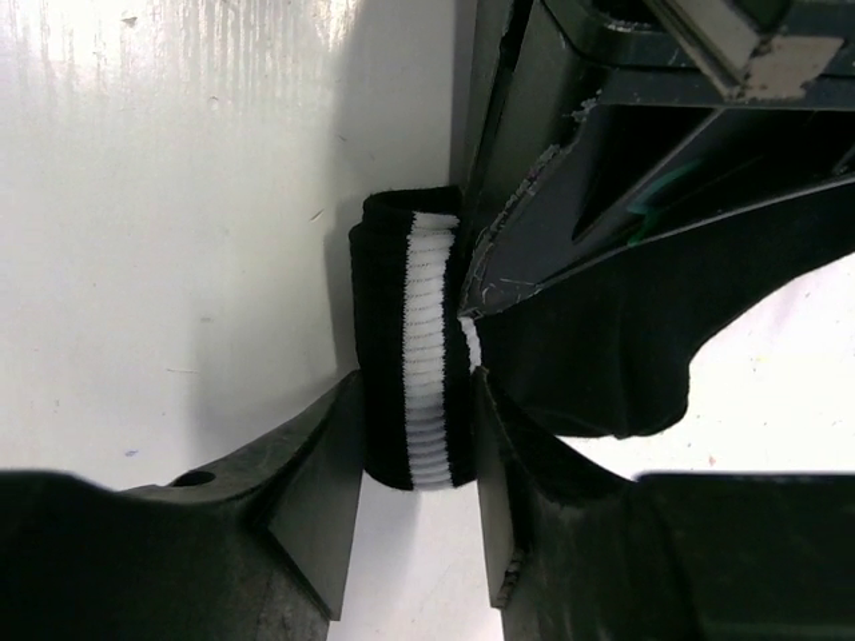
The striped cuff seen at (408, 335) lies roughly 0.9 inches from the fingertips.
